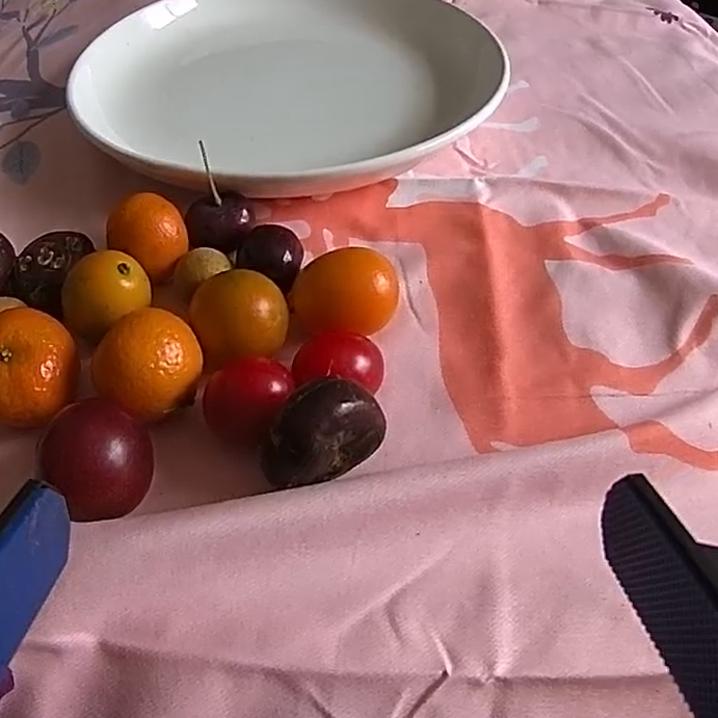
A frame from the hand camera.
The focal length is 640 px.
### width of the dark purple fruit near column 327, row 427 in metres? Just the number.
0.029

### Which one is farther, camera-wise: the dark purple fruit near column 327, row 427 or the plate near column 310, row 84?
plate

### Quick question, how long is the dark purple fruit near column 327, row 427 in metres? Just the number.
0.041

